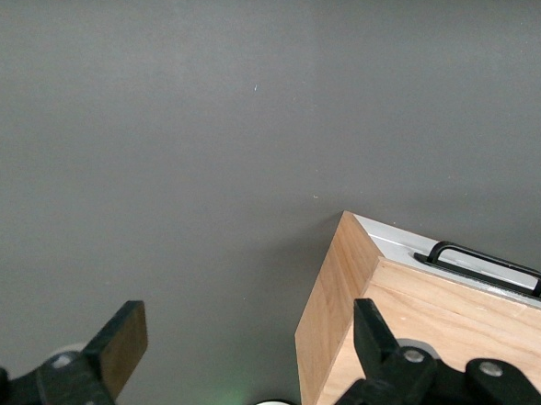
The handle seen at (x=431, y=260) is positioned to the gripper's right.
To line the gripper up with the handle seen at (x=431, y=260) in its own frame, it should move 21 cm right and 6 cm down.
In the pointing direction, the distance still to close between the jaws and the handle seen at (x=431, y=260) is 29 cm.
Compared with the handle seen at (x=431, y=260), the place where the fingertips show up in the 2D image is lower.
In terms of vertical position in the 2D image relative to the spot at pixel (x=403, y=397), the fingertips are further up.
